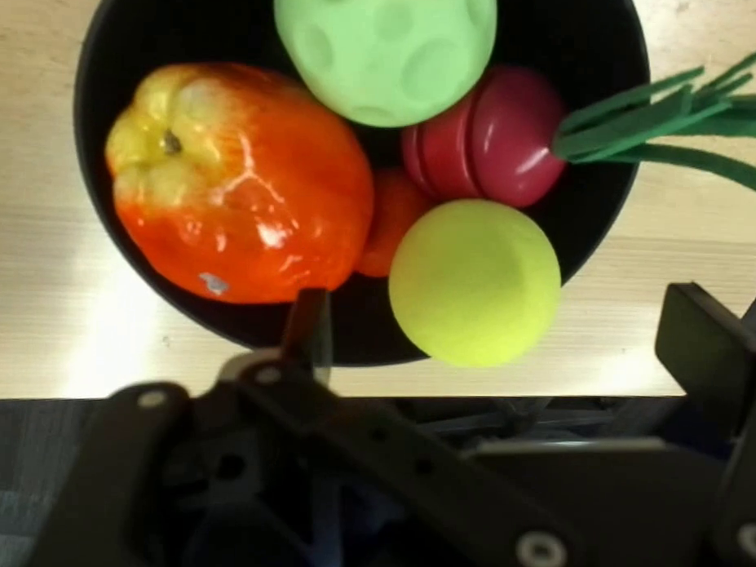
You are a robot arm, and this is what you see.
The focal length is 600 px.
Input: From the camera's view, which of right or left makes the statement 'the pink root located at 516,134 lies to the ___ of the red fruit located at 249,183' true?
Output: Right
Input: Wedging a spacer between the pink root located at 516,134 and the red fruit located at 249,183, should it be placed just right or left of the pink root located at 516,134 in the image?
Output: Left
